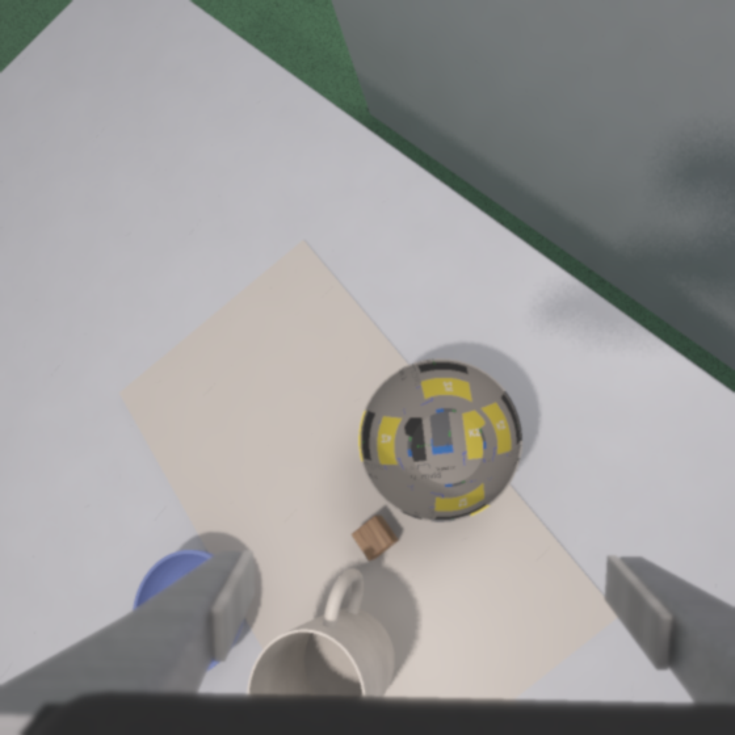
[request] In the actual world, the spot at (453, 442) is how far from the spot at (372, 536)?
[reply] 11 centimetres.
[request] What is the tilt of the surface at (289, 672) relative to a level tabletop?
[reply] 88 degrees.
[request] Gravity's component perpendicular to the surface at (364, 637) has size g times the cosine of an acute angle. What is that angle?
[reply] 89 degrees.
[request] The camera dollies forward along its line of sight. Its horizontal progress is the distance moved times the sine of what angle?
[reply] 21 degrees.
